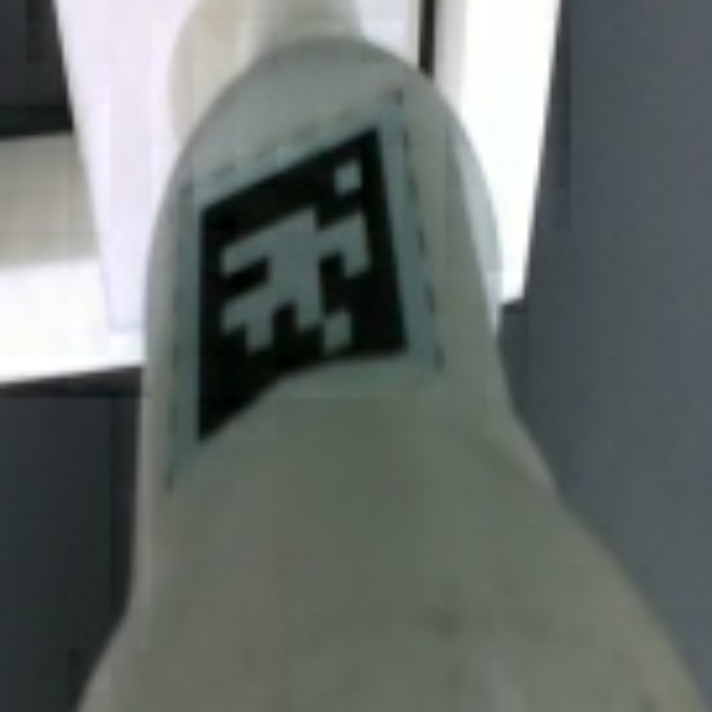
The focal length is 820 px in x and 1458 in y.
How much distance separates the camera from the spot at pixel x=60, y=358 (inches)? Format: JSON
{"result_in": 8.1}
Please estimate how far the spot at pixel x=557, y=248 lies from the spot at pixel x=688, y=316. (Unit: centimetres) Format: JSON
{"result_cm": 5.1}
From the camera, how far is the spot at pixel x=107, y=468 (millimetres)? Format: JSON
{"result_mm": 266}
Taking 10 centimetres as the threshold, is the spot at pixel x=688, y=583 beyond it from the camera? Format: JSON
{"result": true}
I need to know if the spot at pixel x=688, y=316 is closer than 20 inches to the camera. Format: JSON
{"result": true}
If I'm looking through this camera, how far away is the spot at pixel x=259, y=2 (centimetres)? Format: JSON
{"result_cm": 13.9}
